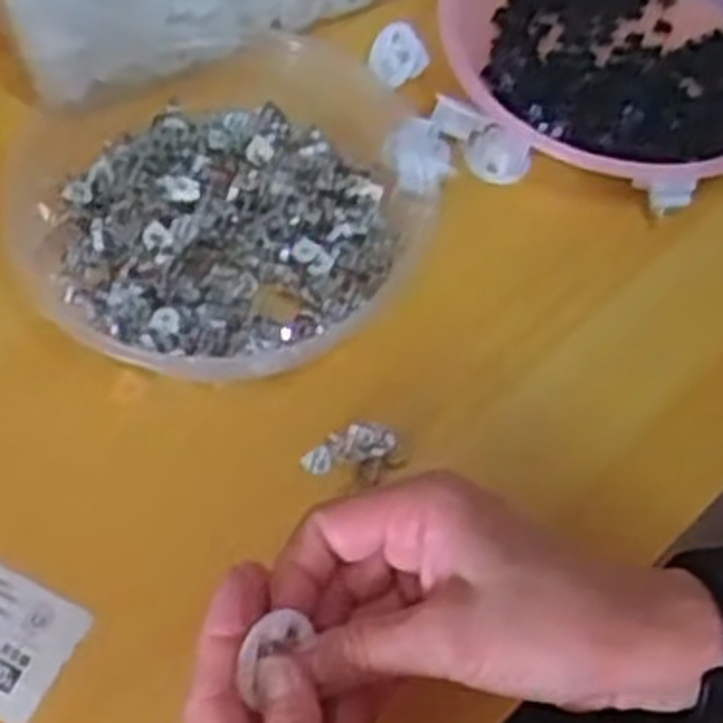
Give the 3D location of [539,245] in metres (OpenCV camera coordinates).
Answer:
(0.088, -0.058, 0.599)

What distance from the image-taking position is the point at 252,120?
0.594 m

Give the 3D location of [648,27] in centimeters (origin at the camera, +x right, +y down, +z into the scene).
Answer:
(15.5, -18.0, 65.1)

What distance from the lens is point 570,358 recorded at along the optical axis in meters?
0.549

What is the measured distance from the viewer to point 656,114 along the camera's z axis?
60.6cm

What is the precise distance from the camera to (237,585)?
0.391 metres

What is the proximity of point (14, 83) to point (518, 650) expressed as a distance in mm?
391

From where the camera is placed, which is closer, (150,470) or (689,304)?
(150,470)

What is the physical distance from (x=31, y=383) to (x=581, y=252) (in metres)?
0.267

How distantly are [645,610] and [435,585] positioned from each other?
6.6cm

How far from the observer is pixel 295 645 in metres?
0.398

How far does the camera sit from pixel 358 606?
42.0 centimetres

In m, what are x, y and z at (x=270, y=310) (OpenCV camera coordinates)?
(-0.041, -0.023, 0.540)

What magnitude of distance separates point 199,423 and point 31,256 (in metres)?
0.115

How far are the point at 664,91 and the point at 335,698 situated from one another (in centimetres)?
37.4

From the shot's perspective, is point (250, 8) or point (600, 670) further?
point (250, 8)

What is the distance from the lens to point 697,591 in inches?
14.94

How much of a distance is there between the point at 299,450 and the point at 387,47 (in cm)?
23.2

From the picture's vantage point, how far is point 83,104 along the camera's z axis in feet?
1.926

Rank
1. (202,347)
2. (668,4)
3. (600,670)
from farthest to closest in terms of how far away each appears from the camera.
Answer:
1. (668,4)
2. (202,347)
3. (600,670)

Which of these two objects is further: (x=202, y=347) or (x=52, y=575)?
(x=202, y=347)

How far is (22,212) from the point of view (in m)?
0.546

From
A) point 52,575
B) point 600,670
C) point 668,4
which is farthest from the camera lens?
point 668,4
